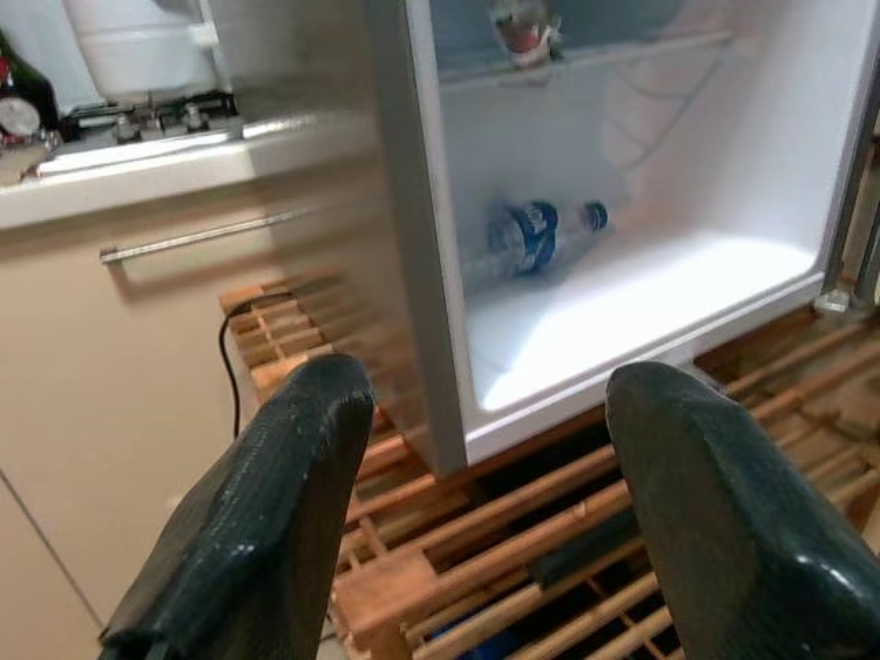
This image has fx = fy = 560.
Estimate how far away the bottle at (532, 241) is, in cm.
51.9
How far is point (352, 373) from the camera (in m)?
0.092
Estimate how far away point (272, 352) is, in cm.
55.3
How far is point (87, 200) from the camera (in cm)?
57.5
